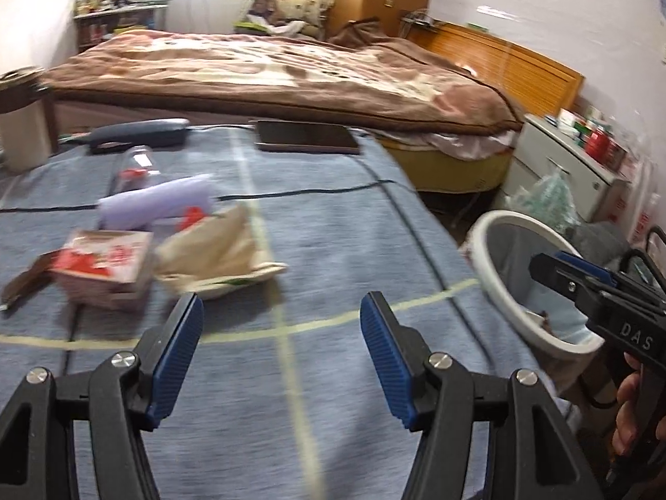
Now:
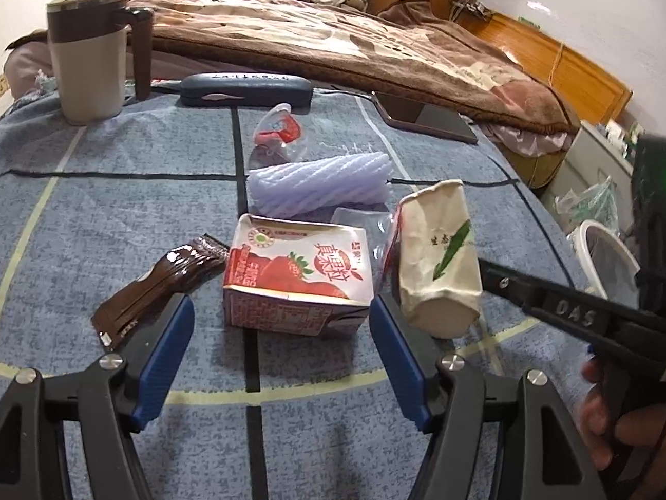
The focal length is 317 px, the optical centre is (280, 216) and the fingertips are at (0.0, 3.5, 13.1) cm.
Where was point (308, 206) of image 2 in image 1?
[139, 221]
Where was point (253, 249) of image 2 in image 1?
[75, 249]
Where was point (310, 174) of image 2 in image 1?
[136, 198]
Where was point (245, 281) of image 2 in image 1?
[62, 266]
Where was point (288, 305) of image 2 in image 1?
[81, 281]
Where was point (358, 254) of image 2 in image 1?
[136, 250]
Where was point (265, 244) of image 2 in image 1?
[83, 246]
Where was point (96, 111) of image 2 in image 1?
[28, 163]
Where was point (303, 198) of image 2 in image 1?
[133, 216]
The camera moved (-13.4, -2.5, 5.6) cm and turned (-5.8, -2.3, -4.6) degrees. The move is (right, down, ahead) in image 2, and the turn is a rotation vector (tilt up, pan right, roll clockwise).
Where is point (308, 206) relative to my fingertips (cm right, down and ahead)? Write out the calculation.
In image 1: (139, 221)
Lens distortion: too large to triangulate
Estimated depth ≈ 21.2 cm
Right of the camera = (x − centre x) × depth / focal length = (308 − 280) × 21.2 / 317 = 1.9 cm
Down from the camera = (y − centre y) × depth / focal length = (206 − 216) × 21.2 / 317 = -0.7 cm
From the fingertips = (right, down, depth) − fingertips = (1.9, -0.7, 21.2) − (0.0, 3.5, 13.1) = (1.9, -4.2, 8.1) cm
Between the fingers? no
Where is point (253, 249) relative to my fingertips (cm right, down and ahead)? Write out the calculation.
In image 1: (75, 249)
Lens distortion: too large to triangulate
Estimated depth ≈ 15.5 cm
Right of the camera = (x − centre x) × depth / focal length = (253 − 280) × 15.5 / 317 = -1.3 cm
Down from the camera = (y − centre y) × depth / focal length = (249 − 216) × 15.5 / 317 = 1.6 cm
From the fingertips = (right, down, depth) − fingertips = (-1.3, 1.6, 15.5) − (0.0, 3.5, 13.1) = (-1.3, -1.9, 2.4) cm
Between the fingers? no
